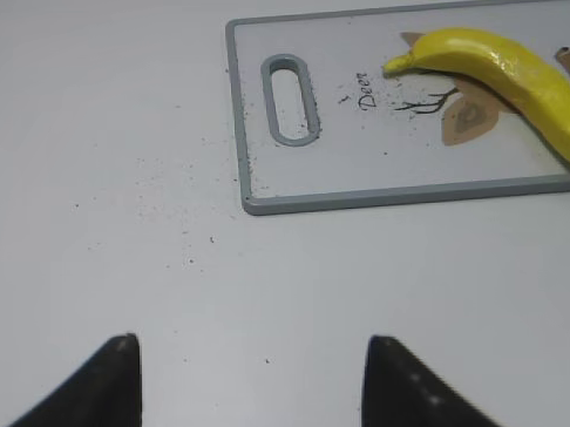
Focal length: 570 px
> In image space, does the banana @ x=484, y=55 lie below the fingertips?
No.
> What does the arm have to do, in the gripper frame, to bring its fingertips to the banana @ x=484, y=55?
Right by 0.187 m / up by 0.038 m / forward by 0.372 m.
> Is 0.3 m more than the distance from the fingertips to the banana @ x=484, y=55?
No.
